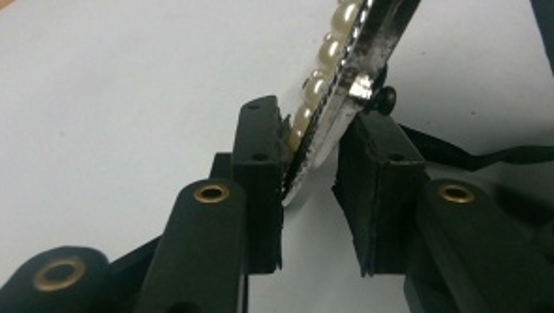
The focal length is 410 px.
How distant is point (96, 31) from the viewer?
26.2 cm

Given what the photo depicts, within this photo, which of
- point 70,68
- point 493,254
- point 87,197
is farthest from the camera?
point 70,68

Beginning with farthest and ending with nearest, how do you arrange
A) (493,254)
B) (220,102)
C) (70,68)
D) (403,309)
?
(70,68) > (220,102) > (403,309) > (493,254)

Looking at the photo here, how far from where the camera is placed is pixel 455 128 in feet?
0.553

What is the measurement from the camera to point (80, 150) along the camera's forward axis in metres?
0.196

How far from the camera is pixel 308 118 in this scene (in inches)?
3.50

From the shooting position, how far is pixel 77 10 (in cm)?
28.2

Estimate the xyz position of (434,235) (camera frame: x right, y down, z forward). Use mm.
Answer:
(28, 14, 71)

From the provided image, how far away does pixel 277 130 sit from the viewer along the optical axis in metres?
0.098

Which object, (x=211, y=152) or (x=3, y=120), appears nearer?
(x=211, y=152)

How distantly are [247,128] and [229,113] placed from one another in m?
0.100

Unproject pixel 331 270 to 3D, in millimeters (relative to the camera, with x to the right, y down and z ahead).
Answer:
(19, 39, 141)

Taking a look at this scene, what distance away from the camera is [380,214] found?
0.276ft

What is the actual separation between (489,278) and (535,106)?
142 mm

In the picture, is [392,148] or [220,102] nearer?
[392,148]

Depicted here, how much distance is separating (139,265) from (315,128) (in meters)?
0.044

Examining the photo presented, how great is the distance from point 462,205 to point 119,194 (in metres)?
0.145

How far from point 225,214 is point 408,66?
15.3cm

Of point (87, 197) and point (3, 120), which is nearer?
point (87, 197)

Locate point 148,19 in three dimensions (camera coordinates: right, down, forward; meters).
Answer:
(-0.081, -0.087, 0.259)

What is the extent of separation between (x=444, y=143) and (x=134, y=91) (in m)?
0.156

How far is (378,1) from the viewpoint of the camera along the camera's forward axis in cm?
6.9

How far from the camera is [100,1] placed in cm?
28.5
